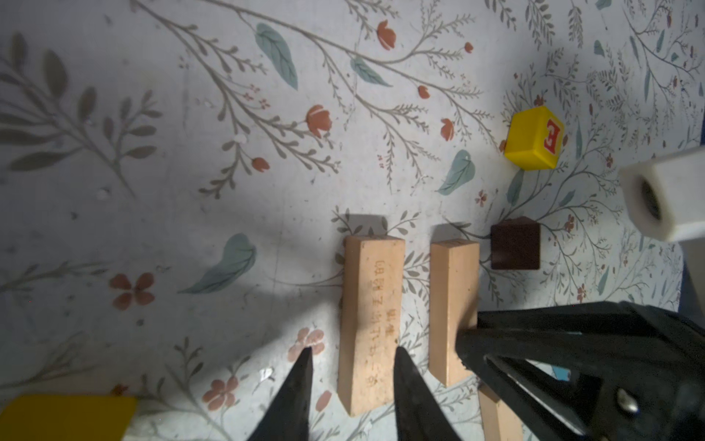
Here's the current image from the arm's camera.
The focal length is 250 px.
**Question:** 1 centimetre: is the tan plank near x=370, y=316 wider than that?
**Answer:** yes

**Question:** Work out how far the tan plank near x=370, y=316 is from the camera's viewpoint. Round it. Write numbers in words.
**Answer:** eleven centimetres

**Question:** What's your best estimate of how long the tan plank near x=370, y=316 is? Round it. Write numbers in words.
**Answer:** eight centimetres

